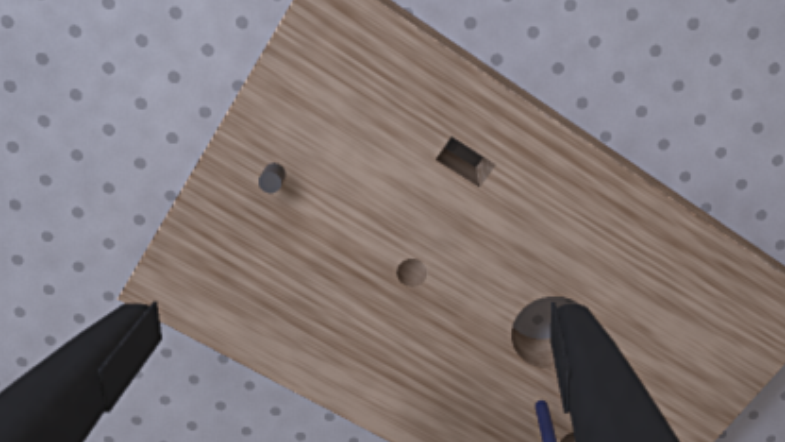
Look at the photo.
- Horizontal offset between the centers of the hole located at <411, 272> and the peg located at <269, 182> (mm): 47
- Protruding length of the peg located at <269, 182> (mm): 8
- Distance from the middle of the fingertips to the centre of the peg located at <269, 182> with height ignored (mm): 28
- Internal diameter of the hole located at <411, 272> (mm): 9
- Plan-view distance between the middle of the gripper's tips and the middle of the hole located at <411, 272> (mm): 32
